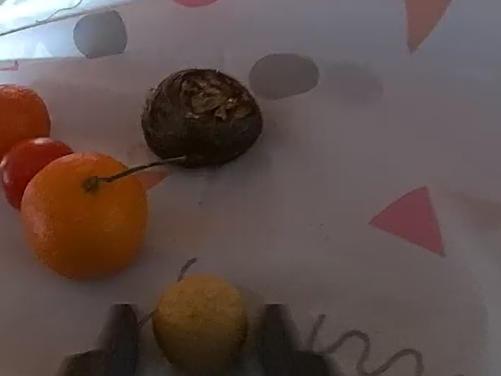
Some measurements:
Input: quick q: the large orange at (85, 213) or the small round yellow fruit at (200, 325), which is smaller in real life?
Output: the small round yellow fruit
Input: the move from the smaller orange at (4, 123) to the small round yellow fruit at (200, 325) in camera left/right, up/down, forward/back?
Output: 0.077m to the right / 0.062m down / 0.052m back
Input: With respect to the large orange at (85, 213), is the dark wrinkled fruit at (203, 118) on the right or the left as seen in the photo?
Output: right
